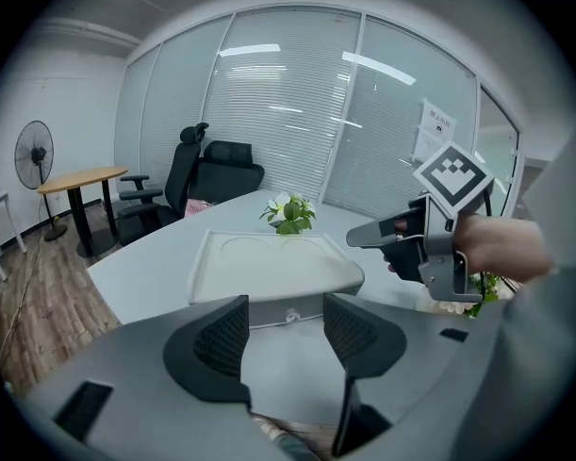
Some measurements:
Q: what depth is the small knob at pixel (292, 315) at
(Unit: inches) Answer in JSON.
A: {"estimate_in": 6.9}
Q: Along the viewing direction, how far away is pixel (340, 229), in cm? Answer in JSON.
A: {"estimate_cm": 59.0}
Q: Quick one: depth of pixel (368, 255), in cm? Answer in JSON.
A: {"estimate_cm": 43.6}
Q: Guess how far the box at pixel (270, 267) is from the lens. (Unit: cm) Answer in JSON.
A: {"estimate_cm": 19.5}
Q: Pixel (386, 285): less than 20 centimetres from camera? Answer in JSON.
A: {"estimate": false}
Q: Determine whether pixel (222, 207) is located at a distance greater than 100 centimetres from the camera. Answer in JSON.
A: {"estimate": false}
